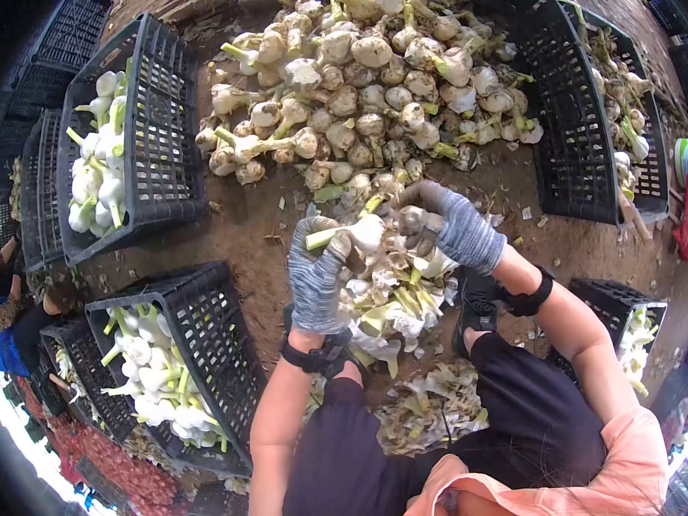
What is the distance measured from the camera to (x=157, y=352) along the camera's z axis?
15.14 inches

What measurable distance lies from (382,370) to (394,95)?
22.25 inches

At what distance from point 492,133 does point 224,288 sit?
24.29 inches

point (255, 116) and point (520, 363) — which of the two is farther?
point (255, 116)

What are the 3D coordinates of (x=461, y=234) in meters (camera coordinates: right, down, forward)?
(0.116, -0.023, 0.243)

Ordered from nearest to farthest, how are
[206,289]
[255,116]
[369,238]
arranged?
[369,238]
[255,116]
[206,289]

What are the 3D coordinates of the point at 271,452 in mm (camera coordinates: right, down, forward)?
(-102, 256, 272)

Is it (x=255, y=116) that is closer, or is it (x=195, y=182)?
(x=255, y=116)

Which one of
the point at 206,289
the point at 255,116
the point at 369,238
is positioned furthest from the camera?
the point at 206,289

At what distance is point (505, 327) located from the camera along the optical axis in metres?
0.537

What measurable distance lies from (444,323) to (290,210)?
40.4cm

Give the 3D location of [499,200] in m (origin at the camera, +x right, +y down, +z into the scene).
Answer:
(0.318, -0.121, 0.469)

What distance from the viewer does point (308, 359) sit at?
0.310m

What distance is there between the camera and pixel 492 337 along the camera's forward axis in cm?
38.7

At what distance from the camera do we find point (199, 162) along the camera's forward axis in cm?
47.4

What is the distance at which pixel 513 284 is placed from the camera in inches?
9.85

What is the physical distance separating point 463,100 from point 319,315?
395 mm

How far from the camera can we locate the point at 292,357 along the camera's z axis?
1.001ft

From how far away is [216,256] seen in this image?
53.5 cm

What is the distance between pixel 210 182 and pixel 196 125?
5.58 inches

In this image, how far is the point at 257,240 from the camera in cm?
51.8

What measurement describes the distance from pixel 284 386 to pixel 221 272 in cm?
30.6
